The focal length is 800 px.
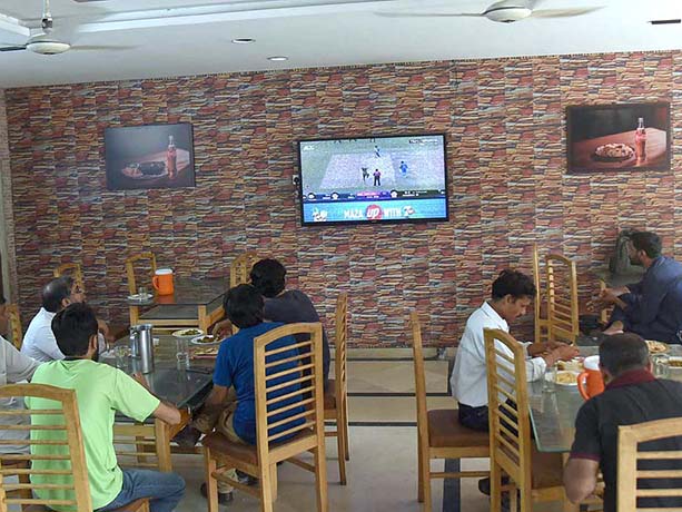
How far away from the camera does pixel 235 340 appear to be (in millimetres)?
3334

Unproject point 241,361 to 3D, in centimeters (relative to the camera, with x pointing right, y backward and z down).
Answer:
(-41, -331, 44)

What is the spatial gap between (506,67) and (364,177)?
144 centimetres

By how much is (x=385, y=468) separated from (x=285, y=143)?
130 inches

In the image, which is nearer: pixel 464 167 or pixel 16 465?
pixel 16 465

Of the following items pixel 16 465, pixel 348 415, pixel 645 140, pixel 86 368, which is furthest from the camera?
pixel 645 140

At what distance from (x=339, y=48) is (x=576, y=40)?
166 cm

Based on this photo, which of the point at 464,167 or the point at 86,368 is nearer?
the point at 86,368

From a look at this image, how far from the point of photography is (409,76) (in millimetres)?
6483

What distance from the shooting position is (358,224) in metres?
6.67

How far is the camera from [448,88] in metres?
6.45

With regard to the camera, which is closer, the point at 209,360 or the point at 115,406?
the point at 115,406

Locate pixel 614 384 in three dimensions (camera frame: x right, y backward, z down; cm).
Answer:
(79, -229, 37)

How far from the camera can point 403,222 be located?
659 cm

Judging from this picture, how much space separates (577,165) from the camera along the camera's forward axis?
6370 millimetres

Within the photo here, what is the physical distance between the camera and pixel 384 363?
6479mm

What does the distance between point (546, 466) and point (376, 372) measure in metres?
3.27

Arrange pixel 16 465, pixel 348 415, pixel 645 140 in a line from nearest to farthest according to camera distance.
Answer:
pixel 16 465 < pixel 348 415 < pixel 645 140

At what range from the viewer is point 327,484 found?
159 inches

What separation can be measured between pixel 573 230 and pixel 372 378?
205 centimetres

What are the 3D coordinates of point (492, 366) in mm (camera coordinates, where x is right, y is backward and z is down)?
(577, -3031, 422)

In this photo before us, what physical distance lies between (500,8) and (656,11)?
1302mm

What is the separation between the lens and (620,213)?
6.37m
